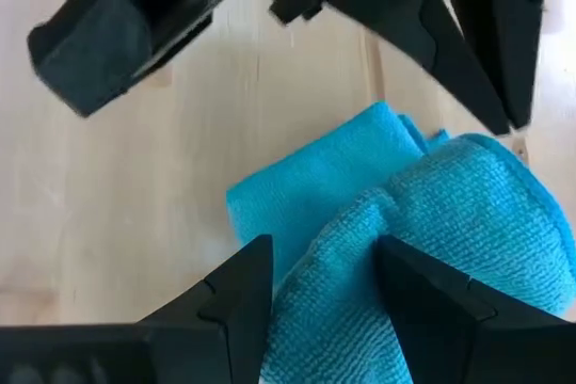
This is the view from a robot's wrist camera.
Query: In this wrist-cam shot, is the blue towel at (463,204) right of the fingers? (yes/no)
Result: yes
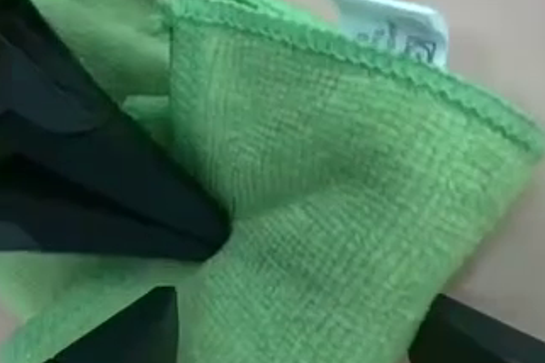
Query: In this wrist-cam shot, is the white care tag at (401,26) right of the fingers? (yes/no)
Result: yes
